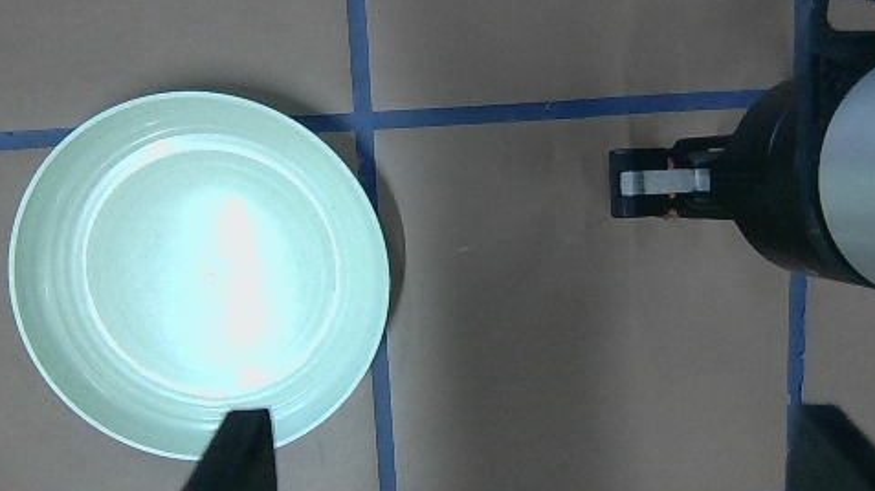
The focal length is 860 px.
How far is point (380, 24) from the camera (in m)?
0.449
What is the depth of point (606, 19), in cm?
45.3
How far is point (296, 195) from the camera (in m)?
0.455
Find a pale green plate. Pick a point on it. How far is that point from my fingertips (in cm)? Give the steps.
Where the fingertips would meet: pixel (529, 433), depth ≈ 15.9 cm
Pale green plate: pixel (202, 268), depth ≈ 46.4 cm
Forward = object depth - fingertip depth = 46.4 - 15.9 = 30.5 cm
Right of the fingertips ≈ -15.4 cm
Down from the fingertips ≈ -1.5 cm
Straight-line distance = √(forward² + right² + down²) = √(30.5² + (-15.4)² + (-1.5)²) = 34.2 cm
